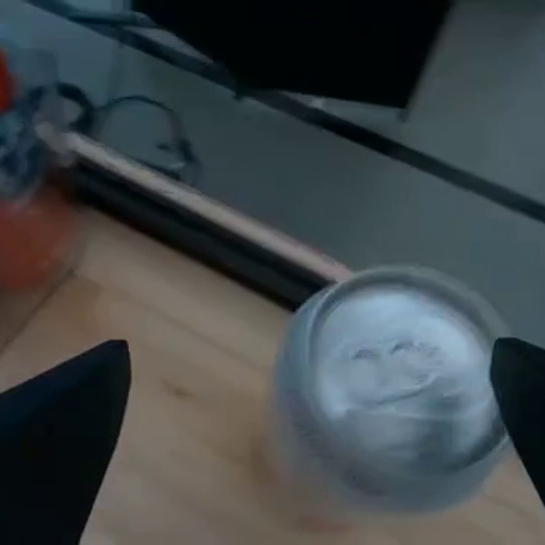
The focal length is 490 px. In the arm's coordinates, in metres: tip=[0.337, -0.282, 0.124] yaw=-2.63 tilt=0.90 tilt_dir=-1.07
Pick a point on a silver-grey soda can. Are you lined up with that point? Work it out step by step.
Silver-grey soda can: pixel (389, 439)
Where the gripper would land, going straight down: (296, 373)
Gap right in the picture ≈ 0.021 m
Gap up in the picture ≈ -0.016 m
Picture right, in the arm's axes = (cos(yaw), sin(yaw)) = (cos(-2.63), sin(-2.63)) = (-0.872, -0.490)
Picture up, in the arm's axes = (-sin(yaw), cos(yaw)) = (0.490, -0.872)
Move = gap right × picture right + gap up × picture up = 0.021 × (-0.872, -0.490) + (-0.016) × (0.490, -0.872) = (-0.026, 0.004) m
Target = tip + move = (0.337, -0.282) + (-0.026, 0.004) = (0.311, -0.278) m
Distance to move = √((-0.026)² + 0.004²) = 0.026 m
Lined up (within 0.02 m)? 0.026 ≥ 0.02, so no
